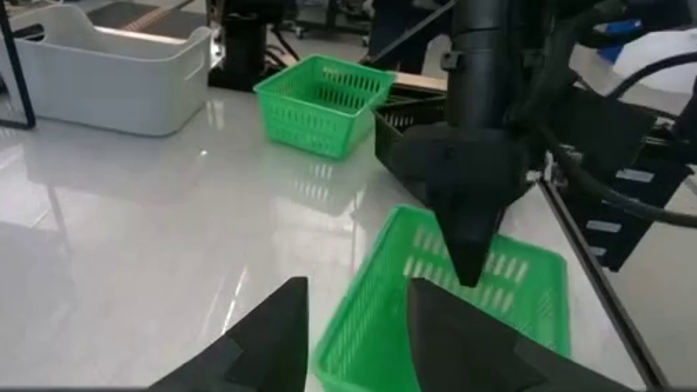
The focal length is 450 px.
The point at (511, 130) is at a depth of 26 centimetres.
Looking through the camera, the bright green slotted basket at (378, 343) is about 28 centimetres away.
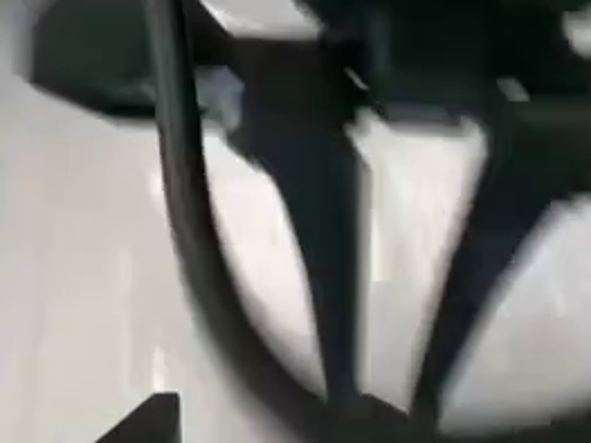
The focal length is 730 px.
The point at (243, 232) is at a depth of 31 centimetres.
Looking through the camera, the point at (452, 205) is about 31 centimetres away.
